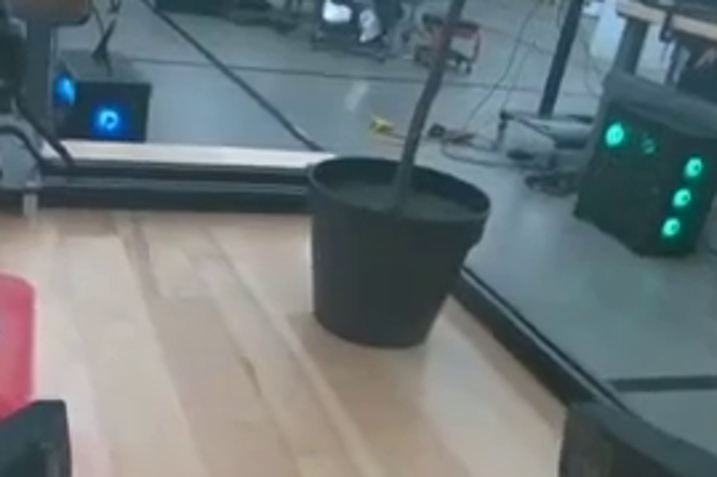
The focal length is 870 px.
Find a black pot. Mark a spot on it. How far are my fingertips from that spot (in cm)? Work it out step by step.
Where the fingertips would meet: at (319, 467), depth ≈ 10.9 cm
Black pot: at (387, 254), depth ≈ 53.4 cm
Ahead = object depth − fingertip depth = 53.4 − 10.9 = 42.5 cm
Right of the fingertips ≈ 8.4 cm
Down from the fingertips ≈ -5.9 cm
Straight-line distance = √(ahead² + right² + down²) = √(42.5² + 8.4² + (-5.9)²) = 43.7 cm
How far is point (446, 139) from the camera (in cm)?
391.8
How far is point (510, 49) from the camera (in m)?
4.34
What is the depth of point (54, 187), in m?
0.72
